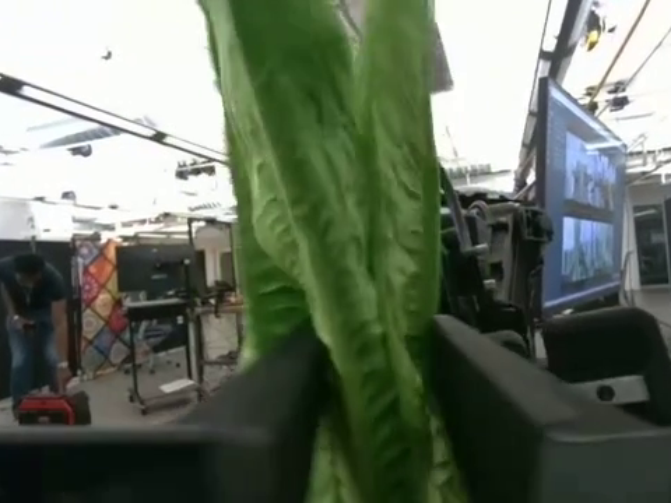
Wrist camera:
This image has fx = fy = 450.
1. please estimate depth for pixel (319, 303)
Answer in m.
The depth is 0.089 m.
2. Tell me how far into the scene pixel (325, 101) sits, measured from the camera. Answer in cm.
Pixel (325, 101) sits about 9.0 cm away.
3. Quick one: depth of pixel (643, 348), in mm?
It's roughly 175 mm from the lens.
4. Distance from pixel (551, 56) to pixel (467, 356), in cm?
It's about 327.7 cm.
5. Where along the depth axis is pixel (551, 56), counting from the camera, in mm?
Roughly 2812 mm from the viewpoint.
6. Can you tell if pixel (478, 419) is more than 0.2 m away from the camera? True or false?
False.
